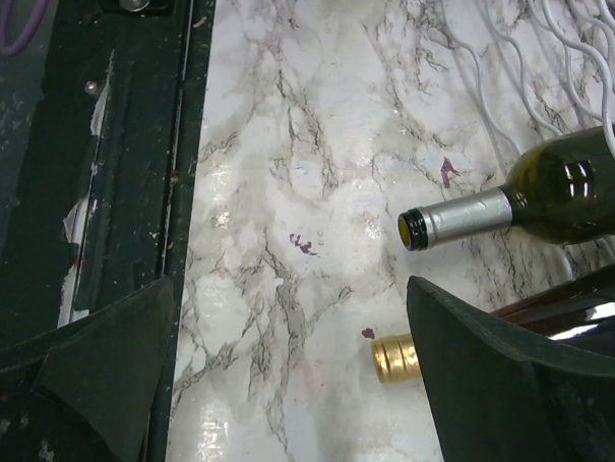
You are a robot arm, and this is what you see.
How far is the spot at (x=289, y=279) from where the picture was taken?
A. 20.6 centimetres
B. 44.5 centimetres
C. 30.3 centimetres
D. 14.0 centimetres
C
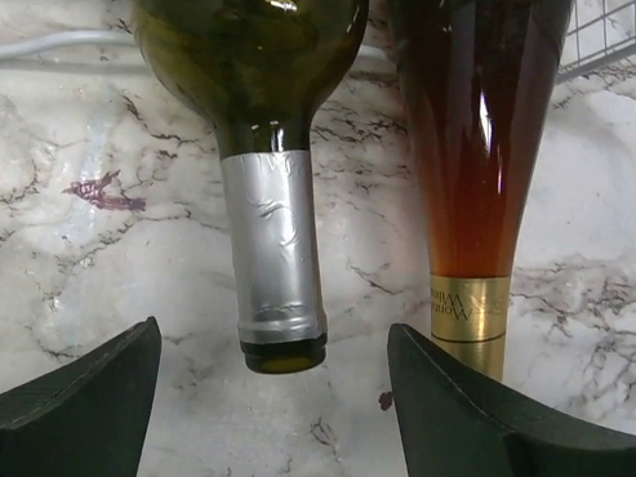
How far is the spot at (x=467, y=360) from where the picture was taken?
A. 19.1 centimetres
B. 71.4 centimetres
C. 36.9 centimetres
A
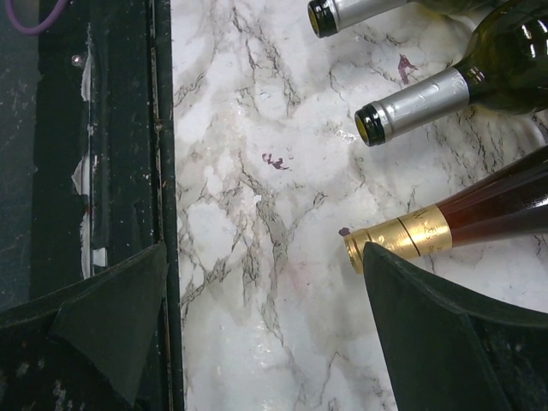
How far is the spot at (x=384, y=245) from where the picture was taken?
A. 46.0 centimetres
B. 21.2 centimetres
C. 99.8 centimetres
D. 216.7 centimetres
B
